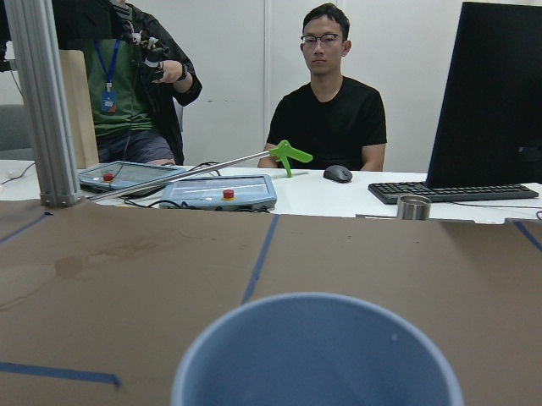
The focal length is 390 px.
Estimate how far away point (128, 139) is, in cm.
162.0
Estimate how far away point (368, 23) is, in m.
2.315
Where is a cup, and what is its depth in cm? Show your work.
Location: (412, 206)
Opposite edges: (398, 207), (429, 207)
Size in pixels = 429 - 398 = 31 px
Physical size ~ 5.2 cm
Depth = focal length * physical size / size in pixels = 390 * 5.2 / 31 = 65.4 cm
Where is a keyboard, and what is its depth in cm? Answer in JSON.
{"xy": [386, 192], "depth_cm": 107.3}
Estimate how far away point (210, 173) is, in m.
1.228
